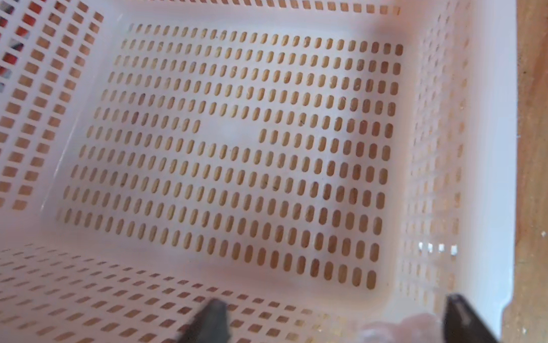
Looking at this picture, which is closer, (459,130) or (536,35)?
(459,130)

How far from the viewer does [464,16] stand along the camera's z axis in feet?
0.501

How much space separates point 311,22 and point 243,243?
170mm

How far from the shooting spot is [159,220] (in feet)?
0.912

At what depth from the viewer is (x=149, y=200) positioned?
284mm

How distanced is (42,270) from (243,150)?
0.469ft

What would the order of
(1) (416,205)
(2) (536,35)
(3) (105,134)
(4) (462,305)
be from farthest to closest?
(3) (105,134) > (2) (536,35) > (1) (416,205) > (4) (462,305)

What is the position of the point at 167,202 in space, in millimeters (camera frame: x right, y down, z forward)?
(-76, 19, 279)

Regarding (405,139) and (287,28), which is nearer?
(405,139)

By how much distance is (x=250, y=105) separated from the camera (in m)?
0.275

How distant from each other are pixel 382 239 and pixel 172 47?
0.234m

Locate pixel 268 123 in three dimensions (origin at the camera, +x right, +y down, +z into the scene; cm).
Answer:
(-0.2, -3.6, 26.7)

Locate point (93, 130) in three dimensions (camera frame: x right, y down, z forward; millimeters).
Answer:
(-147, -35, 317)

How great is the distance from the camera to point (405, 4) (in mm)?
226

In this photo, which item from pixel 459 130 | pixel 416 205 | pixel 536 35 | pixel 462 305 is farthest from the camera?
pixel 536 35

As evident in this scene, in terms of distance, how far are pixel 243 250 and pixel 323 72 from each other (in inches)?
5.38

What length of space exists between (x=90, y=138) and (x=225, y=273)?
0.532ft

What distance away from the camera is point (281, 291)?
0.785 ft

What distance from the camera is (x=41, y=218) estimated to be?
12.15 inches

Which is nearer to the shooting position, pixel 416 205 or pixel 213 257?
pixel 416 205

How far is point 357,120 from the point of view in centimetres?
24.4

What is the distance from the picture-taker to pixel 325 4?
0.250 meters

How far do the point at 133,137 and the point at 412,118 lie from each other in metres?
0.223
